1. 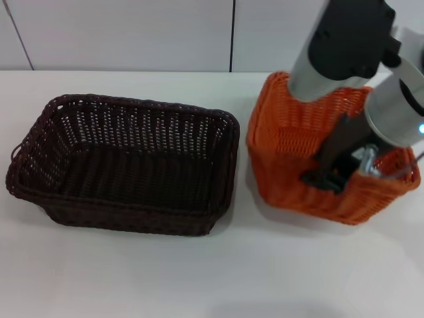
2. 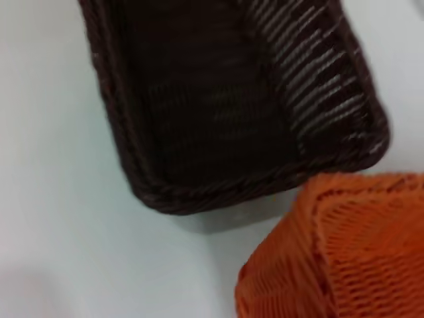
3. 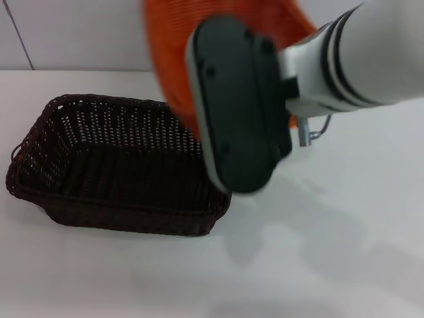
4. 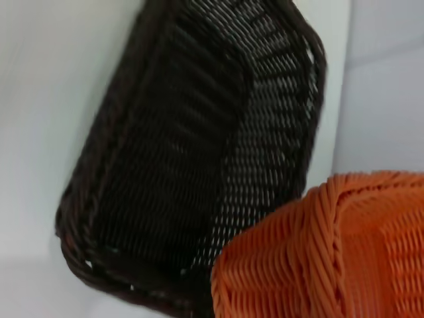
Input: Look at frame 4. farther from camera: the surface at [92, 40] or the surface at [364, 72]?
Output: The surface at [364, 72].
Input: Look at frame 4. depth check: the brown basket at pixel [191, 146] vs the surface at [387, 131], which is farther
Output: The surface at [387, 131].
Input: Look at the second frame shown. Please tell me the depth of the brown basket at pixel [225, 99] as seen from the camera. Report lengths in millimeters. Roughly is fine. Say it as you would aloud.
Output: Three hundred seventy-three millimetres.
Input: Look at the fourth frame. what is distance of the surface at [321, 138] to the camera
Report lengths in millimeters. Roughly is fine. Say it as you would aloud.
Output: Five hundred seventy-nine millimetres.
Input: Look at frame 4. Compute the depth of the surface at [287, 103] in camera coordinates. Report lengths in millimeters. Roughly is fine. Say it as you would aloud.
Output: Four hundred thirteen millimetres.
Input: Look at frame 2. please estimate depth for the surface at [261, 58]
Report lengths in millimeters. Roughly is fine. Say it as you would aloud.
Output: Three hundred ninety-one millimetres.
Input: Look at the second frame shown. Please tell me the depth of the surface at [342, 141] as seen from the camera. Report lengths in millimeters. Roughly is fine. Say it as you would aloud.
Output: Three hundred twenty-five millimetres.
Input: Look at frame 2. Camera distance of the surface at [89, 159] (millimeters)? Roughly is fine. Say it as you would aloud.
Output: Three hundred forty millimetres.
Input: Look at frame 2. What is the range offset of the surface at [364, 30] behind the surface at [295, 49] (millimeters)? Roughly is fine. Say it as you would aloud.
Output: Ninety-one millimetres.
